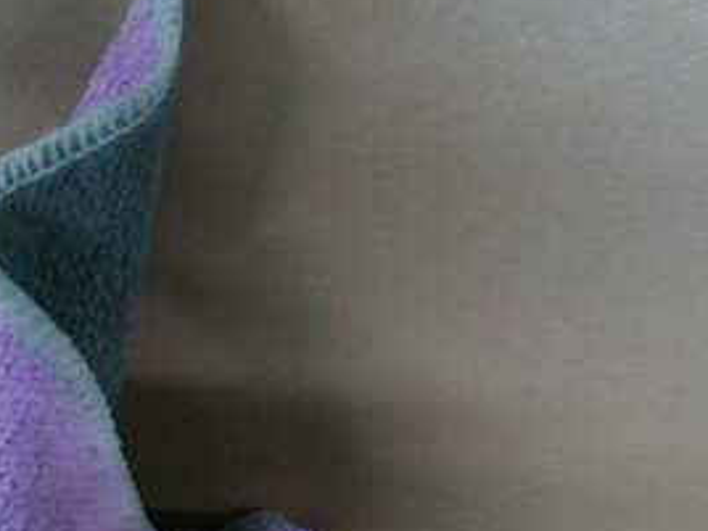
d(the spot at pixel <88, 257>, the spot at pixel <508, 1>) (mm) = 86
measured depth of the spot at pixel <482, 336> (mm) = 202
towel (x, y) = <43, 458>
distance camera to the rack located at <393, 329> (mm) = rack not visible
